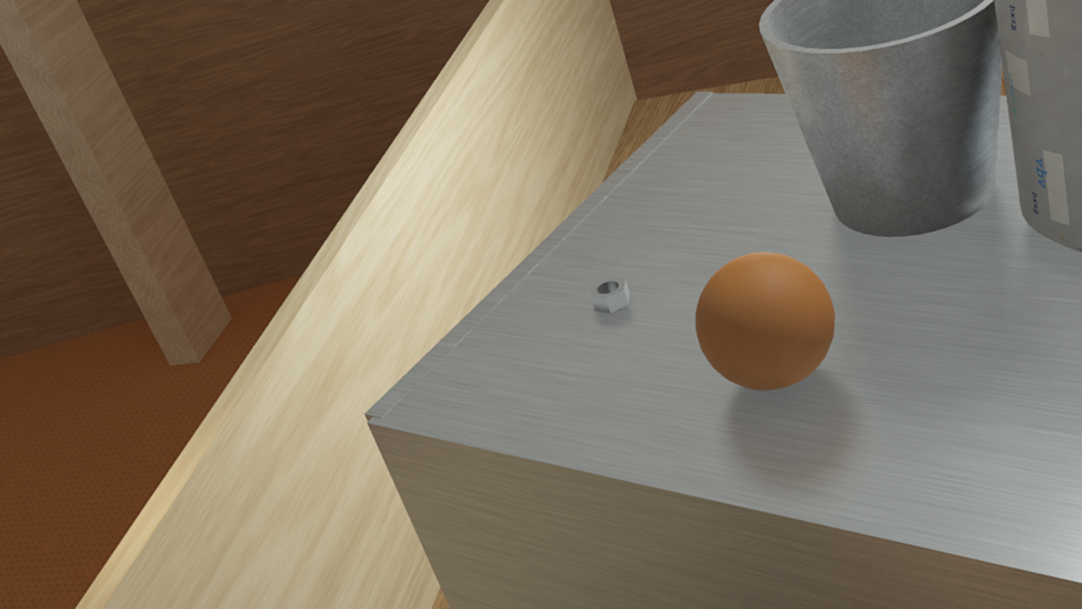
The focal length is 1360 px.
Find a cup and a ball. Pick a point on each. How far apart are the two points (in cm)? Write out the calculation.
Cup: pixel (893, 105), depth ≈ 44.1 cm
Ball: pixel (765, 321), depth ≈ 39.9 cm
Gap in the image plane ≈ 8.5 cm
Depth gap = 44.1 − 39.9 = 4.2 cm
Distance = √(gap in the image plane² + depth gap²) = √(8.5² + 4.2²) = 9.5 cm
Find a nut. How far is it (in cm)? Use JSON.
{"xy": [609, 294], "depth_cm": 48.9}
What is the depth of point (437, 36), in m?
3.21
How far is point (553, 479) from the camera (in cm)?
43.1
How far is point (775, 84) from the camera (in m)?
1.86
